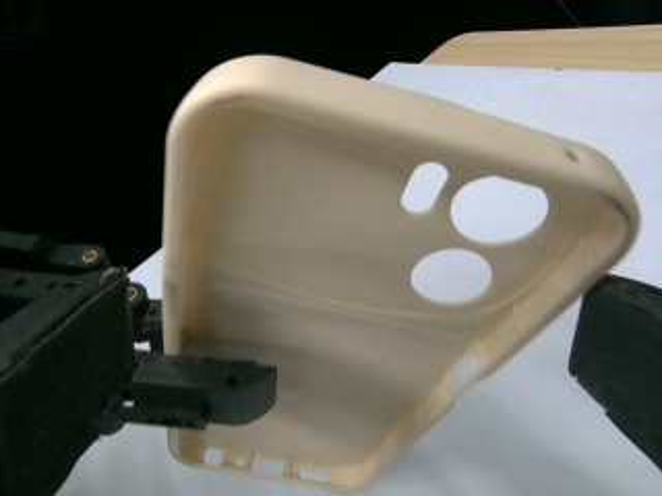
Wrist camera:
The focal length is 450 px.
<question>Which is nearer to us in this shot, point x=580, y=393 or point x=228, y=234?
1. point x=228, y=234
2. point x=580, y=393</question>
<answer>1.</answer>
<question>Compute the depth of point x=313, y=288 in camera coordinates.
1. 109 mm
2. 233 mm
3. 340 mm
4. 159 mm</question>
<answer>1.</answer>
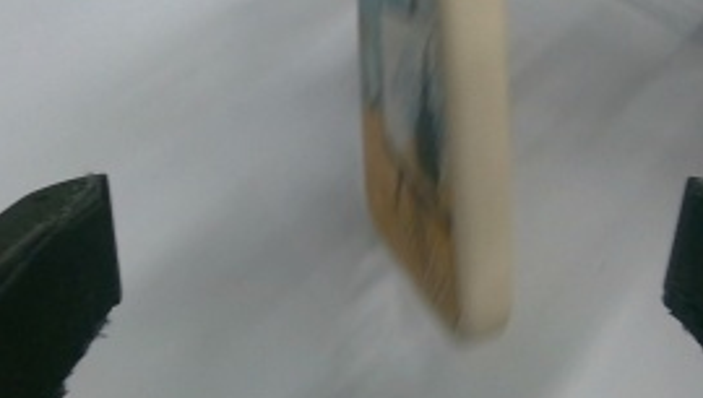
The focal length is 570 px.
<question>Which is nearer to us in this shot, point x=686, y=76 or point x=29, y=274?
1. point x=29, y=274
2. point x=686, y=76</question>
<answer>1.</answer>
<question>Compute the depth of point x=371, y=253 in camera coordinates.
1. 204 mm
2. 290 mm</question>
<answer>1.</answer>
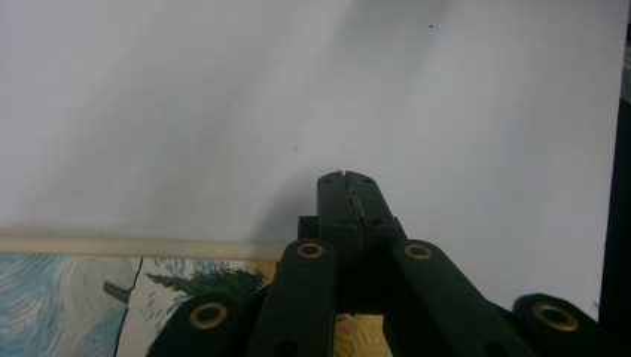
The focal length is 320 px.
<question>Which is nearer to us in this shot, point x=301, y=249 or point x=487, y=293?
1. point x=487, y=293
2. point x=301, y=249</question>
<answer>2.</answer>
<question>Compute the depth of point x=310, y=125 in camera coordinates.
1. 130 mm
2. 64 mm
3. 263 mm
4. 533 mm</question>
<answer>1.</answer>
